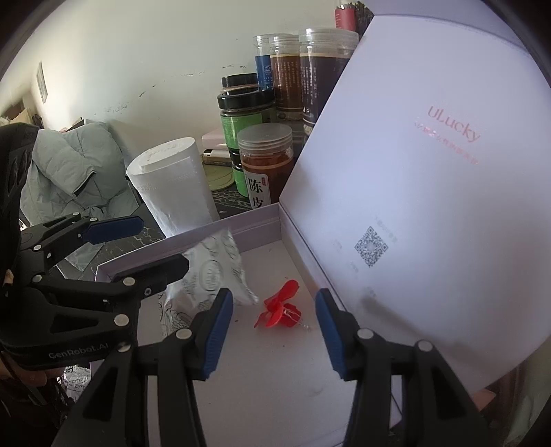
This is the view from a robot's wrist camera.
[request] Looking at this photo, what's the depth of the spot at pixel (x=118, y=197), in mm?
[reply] About 667 millimetres from the camera.
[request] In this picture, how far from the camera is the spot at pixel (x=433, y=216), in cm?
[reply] Depth: 8.5 centimetres.
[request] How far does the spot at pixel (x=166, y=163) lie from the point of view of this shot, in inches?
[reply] About 6.5 inches from the camera.
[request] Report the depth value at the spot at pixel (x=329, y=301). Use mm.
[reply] Roughly 103 millimetres from the viewpoint.
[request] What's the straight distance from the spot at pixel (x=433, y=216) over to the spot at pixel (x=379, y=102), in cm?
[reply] It's about 8.4 centimetres.
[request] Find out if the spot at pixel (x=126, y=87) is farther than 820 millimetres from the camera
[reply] no
